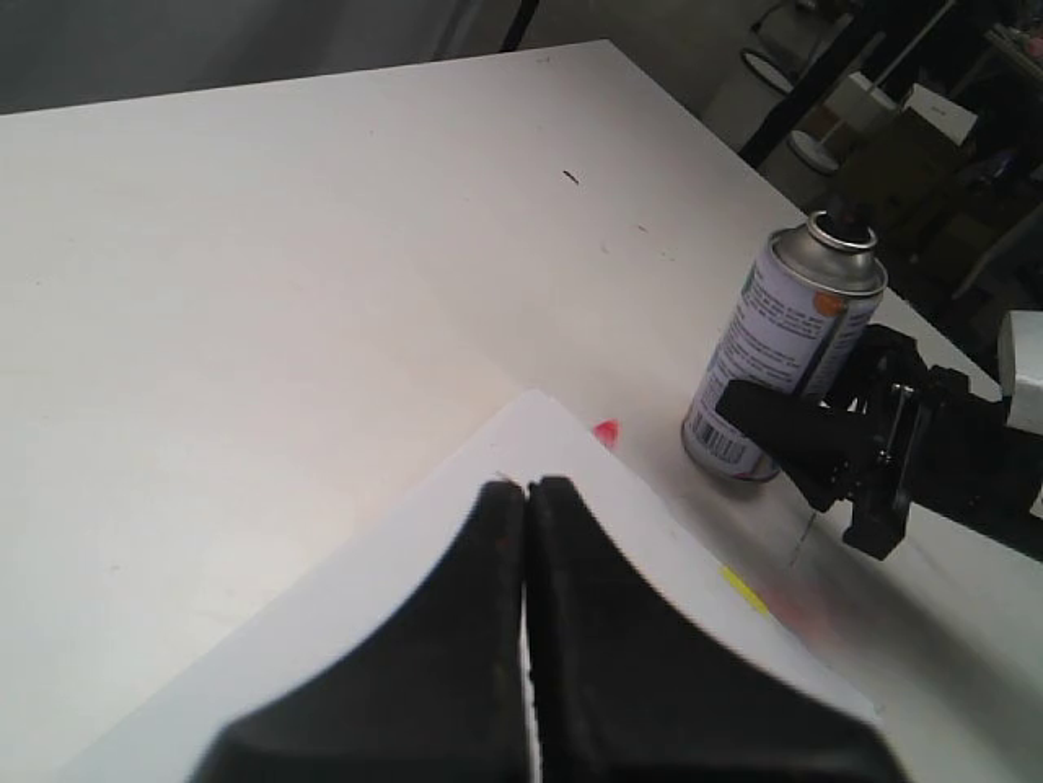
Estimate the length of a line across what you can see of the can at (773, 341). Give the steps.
Physical span ~ 5.5 cm
Edges: (730, 318), (835, 376)
Span in the image = sqrt((835 - 730)**2 + (376 - 318)**2) = 120 px
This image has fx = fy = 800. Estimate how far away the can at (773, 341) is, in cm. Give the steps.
Distance from the camera = focal length * physical span / span in the image = 800 * 5.5 / 120 = 36.7 cm
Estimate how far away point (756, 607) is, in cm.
40.2
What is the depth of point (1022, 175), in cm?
364.3
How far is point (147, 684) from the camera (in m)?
0.249
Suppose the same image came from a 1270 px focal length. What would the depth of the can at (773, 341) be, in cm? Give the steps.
Distance from the camera = focal length * physical span / span in the image = 1270 * 5.5 / 120 = 58.2 cm
